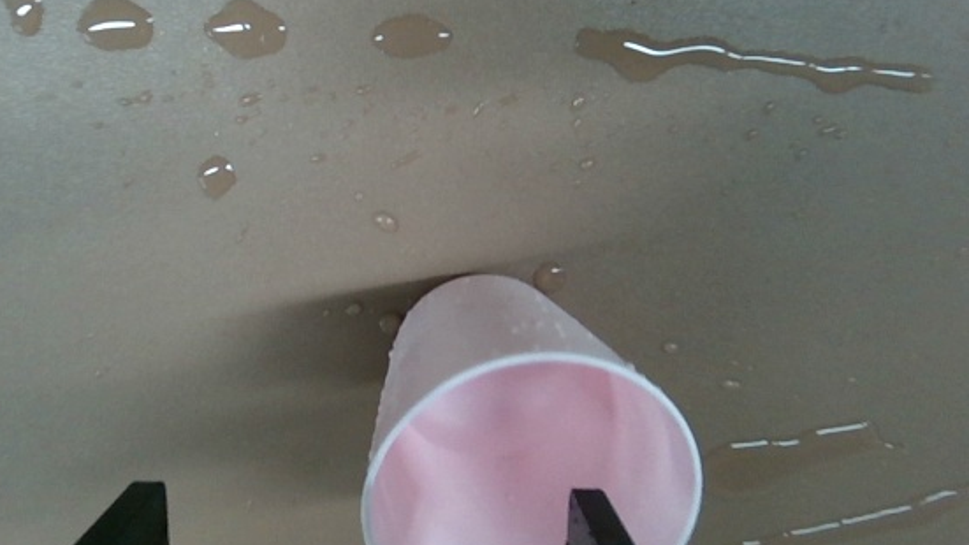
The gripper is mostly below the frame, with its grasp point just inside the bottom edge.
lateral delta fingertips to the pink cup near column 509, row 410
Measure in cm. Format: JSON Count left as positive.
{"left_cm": -4.3}
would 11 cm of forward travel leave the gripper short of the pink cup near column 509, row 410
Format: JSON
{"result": false}
